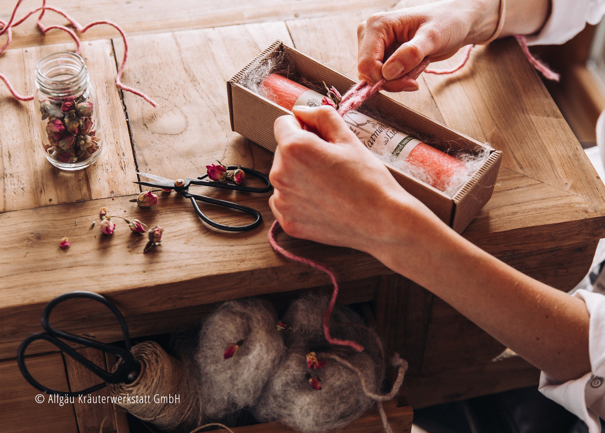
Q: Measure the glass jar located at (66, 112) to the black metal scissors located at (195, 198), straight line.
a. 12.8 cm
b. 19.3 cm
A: a.
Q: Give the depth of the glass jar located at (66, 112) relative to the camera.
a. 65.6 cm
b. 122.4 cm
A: a.
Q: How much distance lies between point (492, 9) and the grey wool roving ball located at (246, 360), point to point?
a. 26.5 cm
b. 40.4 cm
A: b.
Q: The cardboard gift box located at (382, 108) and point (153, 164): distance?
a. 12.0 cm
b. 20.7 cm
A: b.
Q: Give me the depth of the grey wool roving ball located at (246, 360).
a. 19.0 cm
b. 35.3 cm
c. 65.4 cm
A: c.
